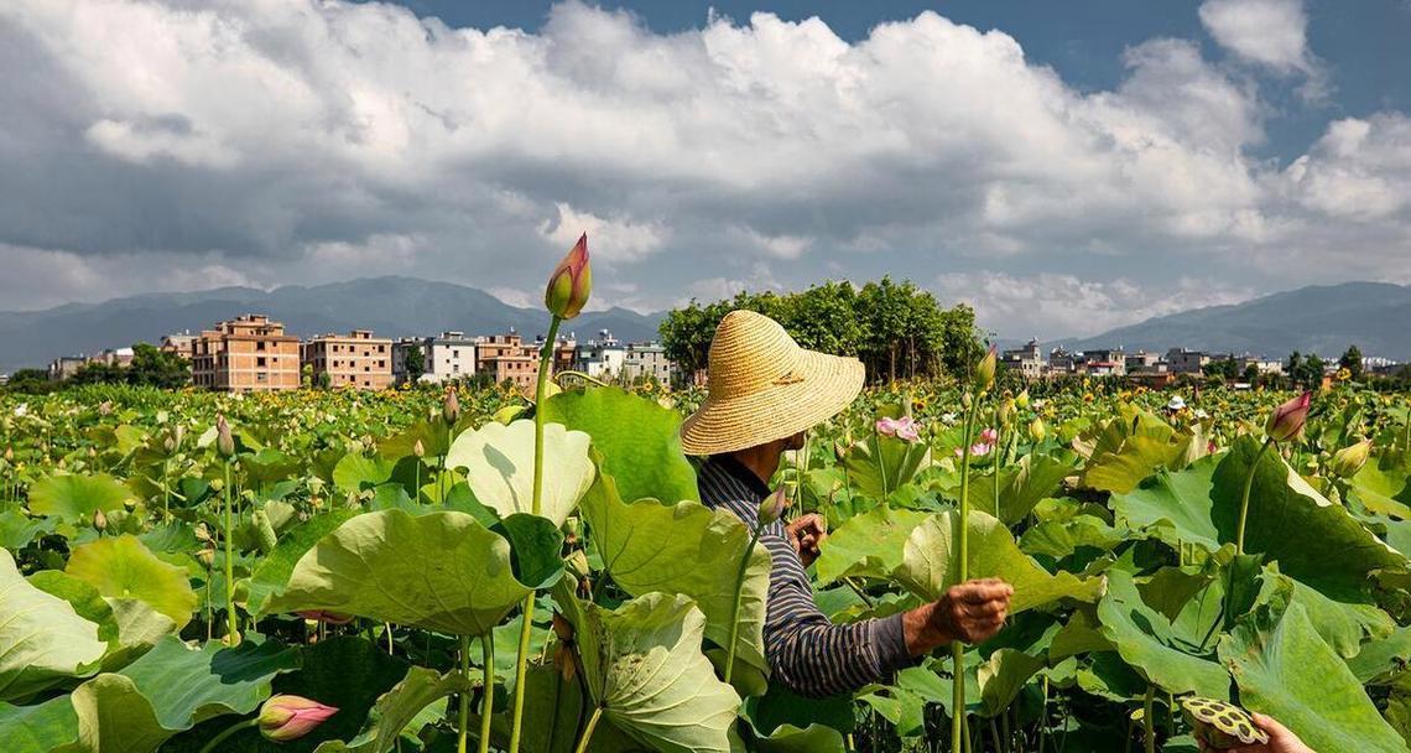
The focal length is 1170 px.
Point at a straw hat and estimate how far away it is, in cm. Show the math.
Location: (765, 388)
Endpoints: (682, 424), (857, 359)
Size in pixels = sqrt((857 - 682)^2 + (424 - 359)^2) = 187 px
Real size ≈ 38.0 cm
Depth = focal length * real size / size in pixels = 1170 * 38.0 / 187 = 237.8 cm
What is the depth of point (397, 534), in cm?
136.5
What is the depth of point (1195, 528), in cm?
242.0
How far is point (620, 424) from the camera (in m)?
1.854
